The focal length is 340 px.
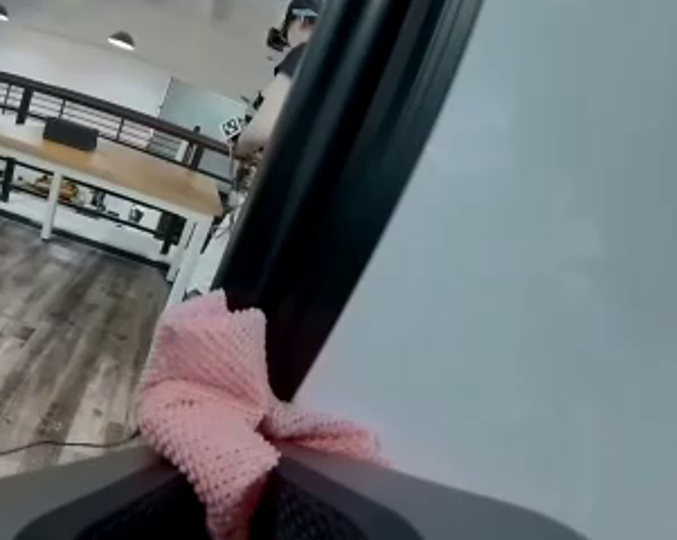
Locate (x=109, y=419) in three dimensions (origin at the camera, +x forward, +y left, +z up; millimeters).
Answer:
(900, 733, -513)

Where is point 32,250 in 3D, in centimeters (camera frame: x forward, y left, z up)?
(142.2, 170.7, 11.7)

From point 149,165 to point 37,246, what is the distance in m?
0.963

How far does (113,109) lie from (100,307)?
1.250 metres

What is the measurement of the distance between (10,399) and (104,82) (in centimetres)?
712.2

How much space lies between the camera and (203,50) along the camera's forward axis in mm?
5288

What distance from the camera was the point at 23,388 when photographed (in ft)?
2.551

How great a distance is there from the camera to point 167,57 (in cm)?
518.3

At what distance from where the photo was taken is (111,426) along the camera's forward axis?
2.905 feet

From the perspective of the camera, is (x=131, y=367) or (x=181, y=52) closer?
(x=131, y=367)

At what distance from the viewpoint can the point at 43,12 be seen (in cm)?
394.7

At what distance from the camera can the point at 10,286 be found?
109.1cm

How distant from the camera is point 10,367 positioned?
794mm

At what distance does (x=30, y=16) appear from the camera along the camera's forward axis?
12.912ft

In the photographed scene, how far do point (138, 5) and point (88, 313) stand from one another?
6.087 meters

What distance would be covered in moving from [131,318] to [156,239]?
3.346 ft

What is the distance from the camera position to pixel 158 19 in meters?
4.621

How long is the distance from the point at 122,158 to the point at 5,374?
3.295 ft

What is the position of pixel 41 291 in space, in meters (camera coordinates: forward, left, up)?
(1.206, 1.380, -0.104)
